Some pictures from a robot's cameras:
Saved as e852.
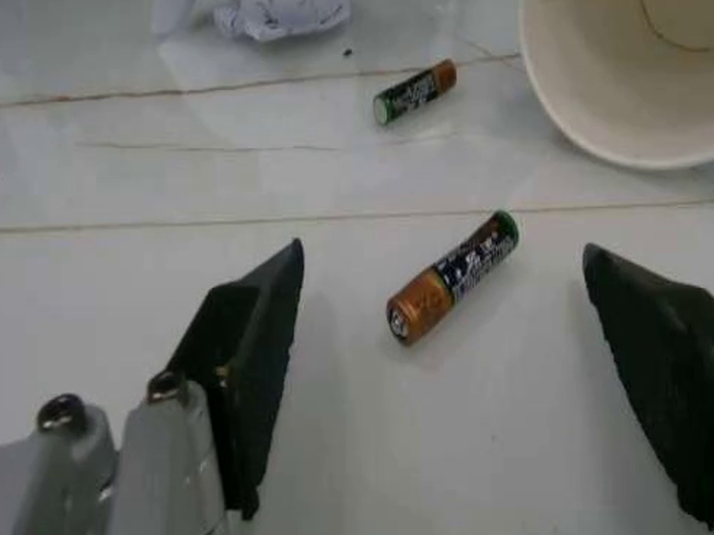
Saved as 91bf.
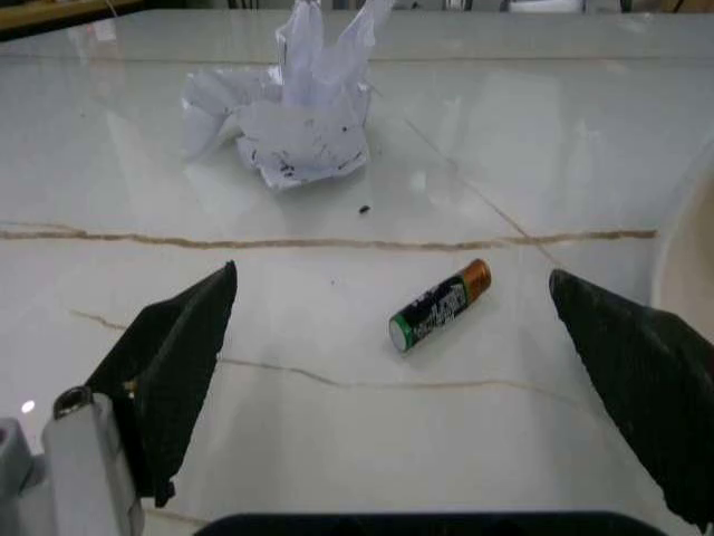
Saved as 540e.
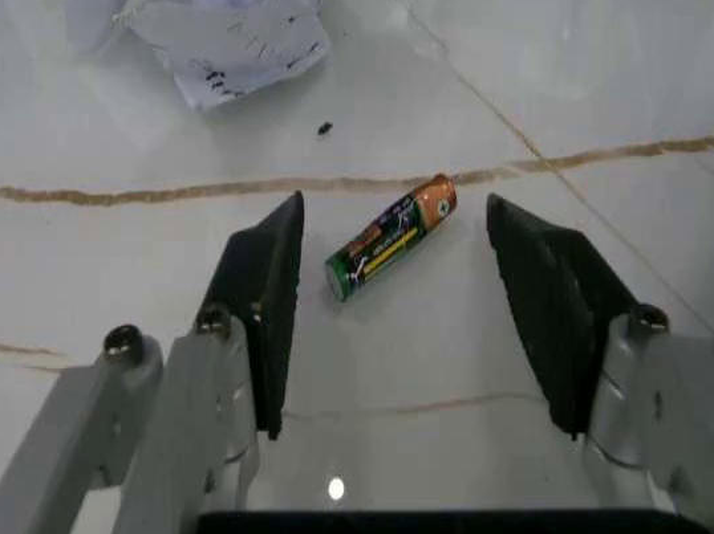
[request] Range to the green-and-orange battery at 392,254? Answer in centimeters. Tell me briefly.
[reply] The green-and-orange battery at 392,254 appears at a camera distance of 13.1 cm.
